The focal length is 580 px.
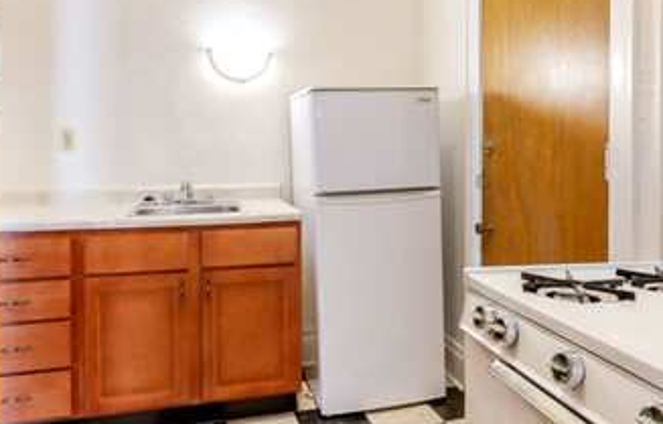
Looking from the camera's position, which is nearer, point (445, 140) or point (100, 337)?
point (100, 337)

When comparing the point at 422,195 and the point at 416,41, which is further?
the point at 416,41

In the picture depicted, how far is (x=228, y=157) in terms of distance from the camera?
2833mm

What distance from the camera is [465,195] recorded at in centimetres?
262

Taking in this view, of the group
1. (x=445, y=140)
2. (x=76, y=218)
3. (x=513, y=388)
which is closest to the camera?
(x=513, y=388)

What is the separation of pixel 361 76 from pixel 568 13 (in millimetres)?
1287

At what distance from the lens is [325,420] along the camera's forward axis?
8.03 ft

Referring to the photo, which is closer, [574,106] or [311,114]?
[574,106]

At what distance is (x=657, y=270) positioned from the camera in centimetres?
126

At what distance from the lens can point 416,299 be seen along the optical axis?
99.9 inches

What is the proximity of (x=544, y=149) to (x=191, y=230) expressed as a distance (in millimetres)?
1357

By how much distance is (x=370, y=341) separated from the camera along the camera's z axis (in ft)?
8.19

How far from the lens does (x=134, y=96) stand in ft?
8.84

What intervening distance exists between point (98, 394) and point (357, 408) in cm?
101

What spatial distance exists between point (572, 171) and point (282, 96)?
4.88 feet

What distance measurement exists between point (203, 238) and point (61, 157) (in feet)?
2.85

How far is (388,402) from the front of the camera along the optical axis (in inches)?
99.5

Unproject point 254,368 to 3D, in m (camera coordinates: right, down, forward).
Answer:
(-0.31, 0.62, 2.43)

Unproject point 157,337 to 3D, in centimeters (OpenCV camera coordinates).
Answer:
(-67, 47, 230)

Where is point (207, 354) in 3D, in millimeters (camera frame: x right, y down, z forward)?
(-483, 545, 2364)

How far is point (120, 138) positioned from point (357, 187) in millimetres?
1151

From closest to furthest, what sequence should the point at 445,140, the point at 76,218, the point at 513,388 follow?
the point at 513,388 → the point at 76,218 → the point at 445,140

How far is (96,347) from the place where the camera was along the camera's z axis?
2241mm
